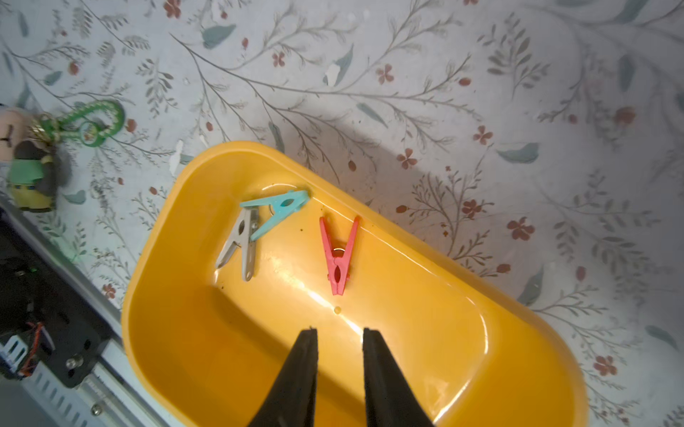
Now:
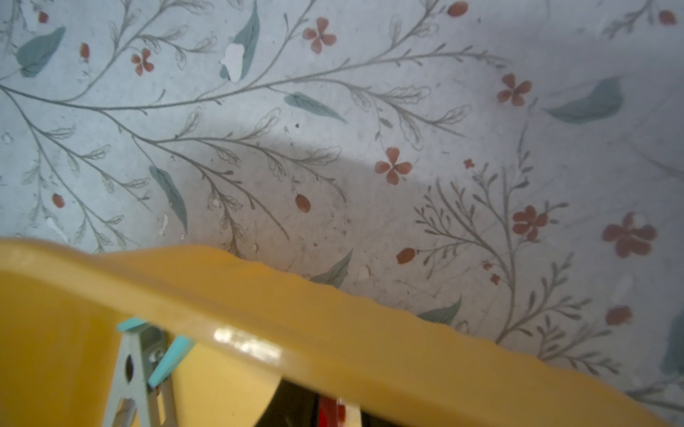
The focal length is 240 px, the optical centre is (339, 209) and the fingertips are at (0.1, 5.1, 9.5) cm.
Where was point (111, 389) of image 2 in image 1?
[229, 236]
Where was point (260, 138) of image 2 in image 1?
[336, 123]
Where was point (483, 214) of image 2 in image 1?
[448, 198]
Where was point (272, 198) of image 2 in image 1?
[335, 159]
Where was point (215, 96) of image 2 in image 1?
[317, 92]
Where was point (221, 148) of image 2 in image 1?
[313, 123]
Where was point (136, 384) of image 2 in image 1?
[244, 236]
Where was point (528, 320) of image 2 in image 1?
[457, 259]
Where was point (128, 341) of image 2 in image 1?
[244, 213]
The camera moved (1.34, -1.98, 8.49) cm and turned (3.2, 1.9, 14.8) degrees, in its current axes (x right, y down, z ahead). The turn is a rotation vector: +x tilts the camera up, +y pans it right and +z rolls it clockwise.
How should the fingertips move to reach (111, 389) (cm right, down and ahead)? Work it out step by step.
Match in image 1: (229, 236)
Lens distortion: small
With the camera's turn undone = (229, 236) rotated by (-3.2, -1.9, -14.8) degrees = (231, 279)
Disparity in x = 231 - 111 = 120 px
Pixels from centre = 231 - 339 = -108 px
Depth = (focal length × move right - pixels from centre × move ahead) / disparity = (240 × 1.34 - (-108) × 8.49) / 120 = (321.6 - (-916.92)) / 120 = 1238.52 / 120 = 10.3 cm
Right of the camera ≈ -9.8 cm
Down from the camera ≈ 7.3 cm
Offset = (right, down, depth) - fingertips = (-9.8, 7.3, 10.3) - (0.1, 5.1, 9.5) = (-9.9, 2.2, 0.8) cm
If I closed now, would that point be between the fingertips? no
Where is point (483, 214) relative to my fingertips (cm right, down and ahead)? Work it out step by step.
Match in image 1: (448, 198)
Lens distortion: small
With the camera's turn undone = (448, 198) rotated by (-3.2, -1.9, -14.8) degrees = (434, 185)
Disparity in x = 434 - 483 = -49 px
Pixels from centre = 434 - 339 = 95 px
Depth = (focal length × move right - pixels from centre × move ahead) / disparity = (240 × 1.34 - 95 × 8.49) / (-49) = (321.6 - 806.55) / (-49) = -484.95 / (-49) = 9.9 cm
Right of the camera = (x - centre x) × depth / focal length = (483 - 339) × 9.9 / 240 = 5.9 cm
Down from the camera = (y - centre y) × depth / focal length = (214 - 209) × 9.9 / 240 = 0.2 cm
Offset = (right, down, depth) - fingertips = (5.9, 0.2, 9.9) - (0.1, 5.1, 9.5) = (5.8, -4.9, 0.4) cm
If I closed now, would that point be between the fingertips? no
